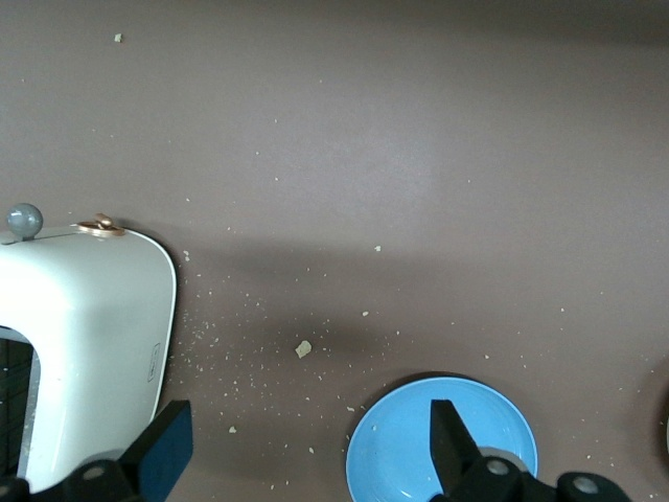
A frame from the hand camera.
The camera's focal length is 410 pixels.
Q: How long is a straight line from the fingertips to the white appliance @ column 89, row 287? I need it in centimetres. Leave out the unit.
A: 20.5
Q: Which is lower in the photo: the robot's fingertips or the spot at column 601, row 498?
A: the spot at column 601, row 498
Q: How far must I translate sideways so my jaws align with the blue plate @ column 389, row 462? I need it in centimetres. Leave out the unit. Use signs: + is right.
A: 6.6
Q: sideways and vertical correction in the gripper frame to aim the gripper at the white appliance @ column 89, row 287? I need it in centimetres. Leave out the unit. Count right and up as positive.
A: [-16.4, 3.0]
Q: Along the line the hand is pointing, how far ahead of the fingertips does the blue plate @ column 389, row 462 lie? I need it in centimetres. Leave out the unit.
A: 25.7
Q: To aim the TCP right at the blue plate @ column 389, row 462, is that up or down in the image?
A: down
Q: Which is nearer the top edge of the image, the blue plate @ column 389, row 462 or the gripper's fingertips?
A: the gripper's fingertips
